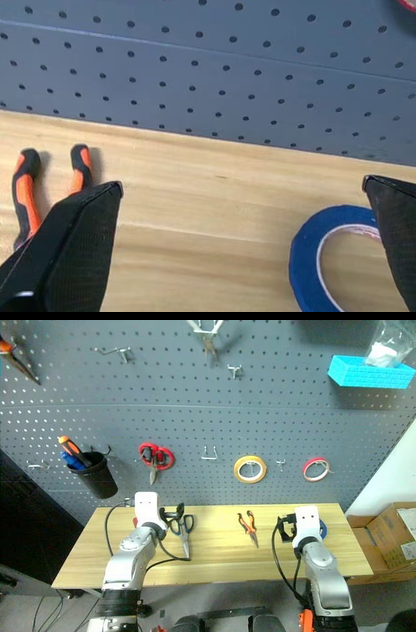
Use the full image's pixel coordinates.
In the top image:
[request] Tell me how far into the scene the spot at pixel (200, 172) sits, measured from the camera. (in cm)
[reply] 29.2cm
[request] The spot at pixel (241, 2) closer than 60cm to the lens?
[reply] Yes
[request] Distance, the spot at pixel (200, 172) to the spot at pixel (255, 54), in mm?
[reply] 101mm
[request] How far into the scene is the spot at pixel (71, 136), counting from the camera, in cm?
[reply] 30.8cm
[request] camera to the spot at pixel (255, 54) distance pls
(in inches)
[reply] 10.7in
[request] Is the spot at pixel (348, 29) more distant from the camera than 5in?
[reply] Yes
